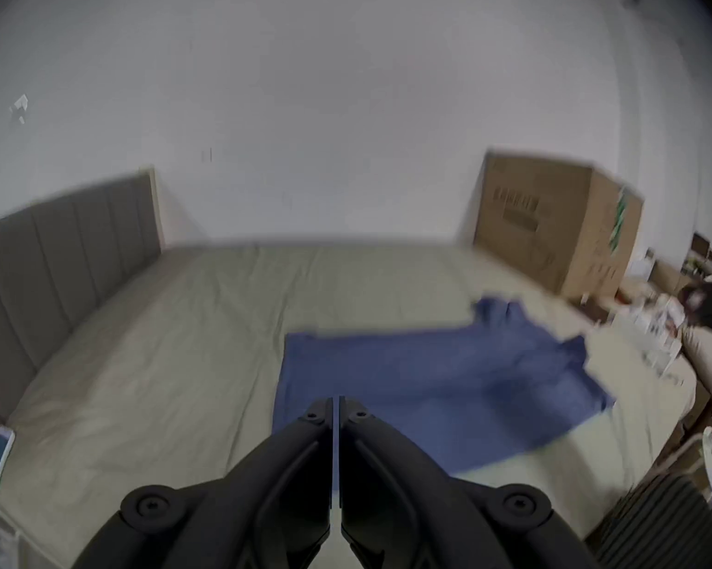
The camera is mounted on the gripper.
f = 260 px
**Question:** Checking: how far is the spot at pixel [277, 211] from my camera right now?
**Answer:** 105.5 centimeters

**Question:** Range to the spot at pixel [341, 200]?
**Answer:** 109.1 centimeters

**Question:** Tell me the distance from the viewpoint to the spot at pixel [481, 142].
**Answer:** 107.8 centimeters

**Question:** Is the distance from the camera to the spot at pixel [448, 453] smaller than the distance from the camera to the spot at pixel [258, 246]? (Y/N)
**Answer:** Y

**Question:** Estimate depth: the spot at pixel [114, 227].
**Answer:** 59.7 centimeters

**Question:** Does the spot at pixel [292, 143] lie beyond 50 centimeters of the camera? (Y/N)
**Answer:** Y

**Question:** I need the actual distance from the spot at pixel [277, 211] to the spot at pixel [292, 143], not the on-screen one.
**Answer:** 29.4 centimeters

